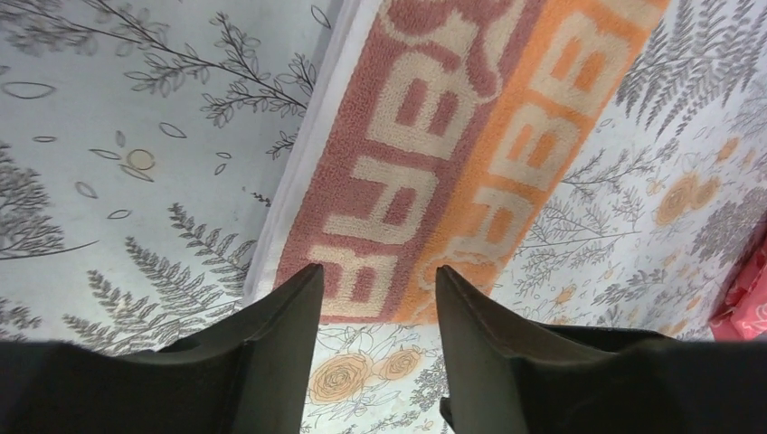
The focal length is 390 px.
Relative to the jaws, the side-to-side position of the towel located at <472, 81> is 0.04 m to the right.
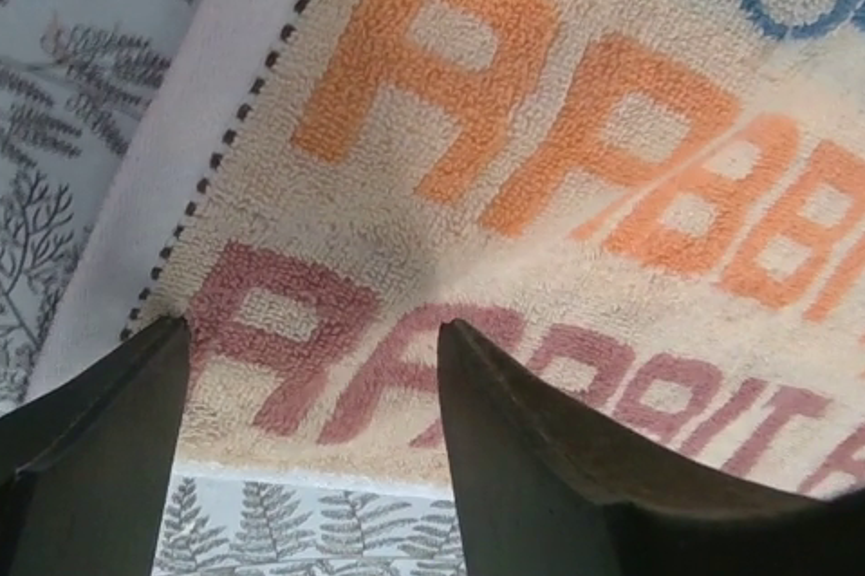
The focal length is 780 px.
Relative to the jaws, the side-to-side position of the lettered towel located at <656, 123> is 0.07 m to the right.
